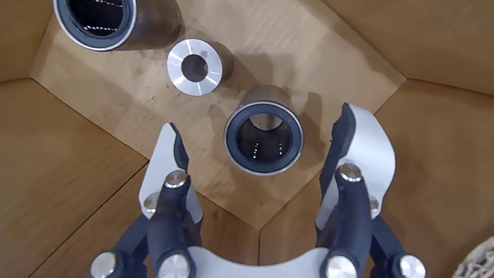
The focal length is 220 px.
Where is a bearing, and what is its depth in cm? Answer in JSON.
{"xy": [264, 160], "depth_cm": 14.6}
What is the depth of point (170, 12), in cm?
16.5
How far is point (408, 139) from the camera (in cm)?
14.8
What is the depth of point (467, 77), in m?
0.115
